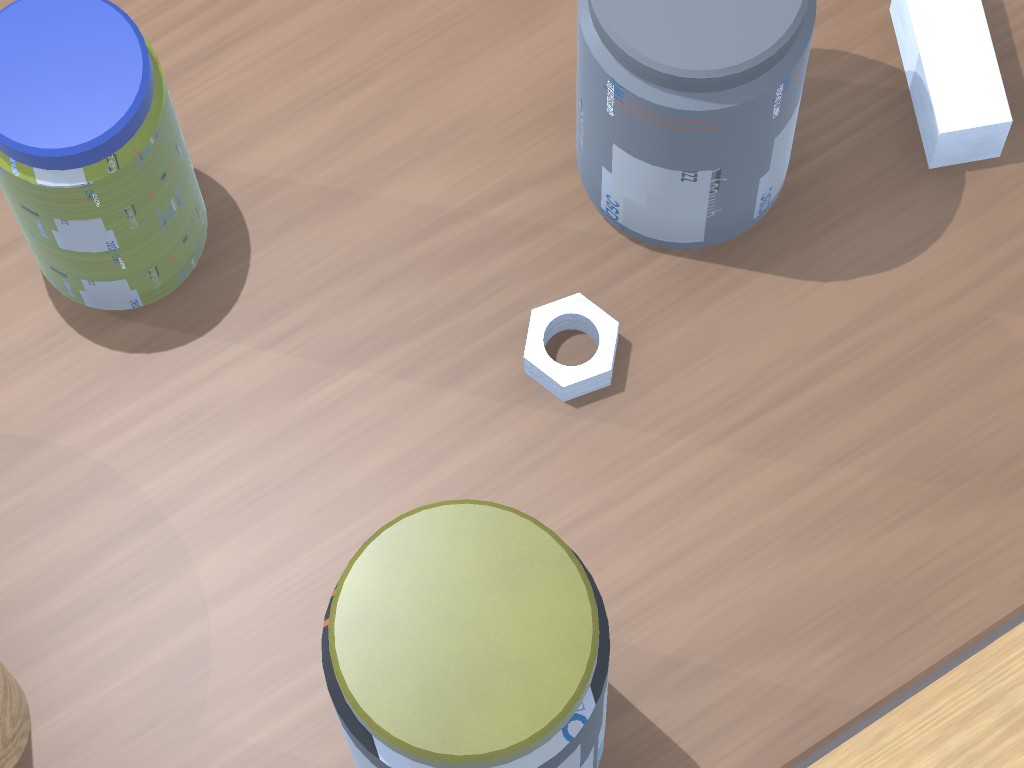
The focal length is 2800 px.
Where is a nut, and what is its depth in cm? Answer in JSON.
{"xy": [567, 319], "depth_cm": 102.7}
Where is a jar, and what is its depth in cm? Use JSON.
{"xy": [468, 644], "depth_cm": 84.4}
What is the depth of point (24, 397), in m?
1.033
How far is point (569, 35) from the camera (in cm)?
107.7
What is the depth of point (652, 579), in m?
1.006
